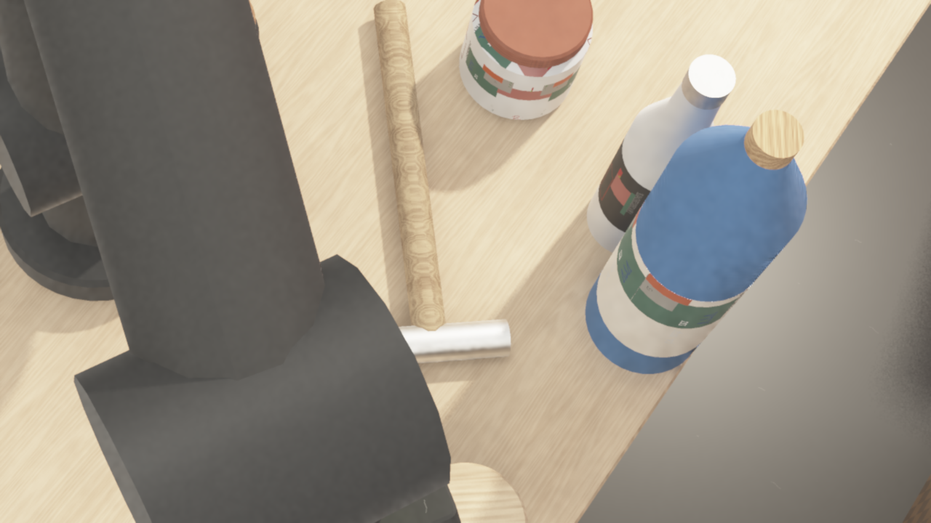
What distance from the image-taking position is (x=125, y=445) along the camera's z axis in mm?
593

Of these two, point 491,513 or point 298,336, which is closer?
point 298,336

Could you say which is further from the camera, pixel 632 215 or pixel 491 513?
pixel 632 215

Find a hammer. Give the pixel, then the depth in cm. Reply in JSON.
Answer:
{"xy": [417, 211], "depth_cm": 117.4}

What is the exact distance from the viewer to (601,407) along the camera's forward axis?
1.17m

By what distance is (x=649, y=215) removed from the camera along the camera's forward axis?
1013 mm

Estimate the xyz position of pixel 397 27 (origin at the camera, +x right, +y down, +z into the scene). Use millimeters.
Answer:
(-51, -177, 1226)

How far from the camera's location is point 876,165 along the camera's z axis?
2.00 metres

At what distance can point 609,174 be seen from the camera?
45.27 inches

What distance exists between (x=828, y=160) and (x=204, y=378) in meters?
1.49

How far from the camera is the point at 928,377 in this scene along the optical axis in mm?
1903

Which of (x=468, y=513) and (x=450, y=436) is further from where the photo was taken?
(x=450, y=436)

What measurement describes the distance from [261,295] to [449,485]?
0.44 meters

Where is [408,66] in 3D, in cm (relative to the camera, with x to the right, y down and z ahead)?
(-4.3, -14.6, 121.8)

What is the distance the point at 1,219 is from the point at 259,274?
1.866ft

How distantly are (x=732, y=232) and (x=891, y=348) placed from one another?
40.24 inches

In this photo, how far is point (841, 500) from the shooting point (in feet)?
6.01

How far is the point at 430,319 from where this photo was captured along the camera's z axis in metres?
1.15
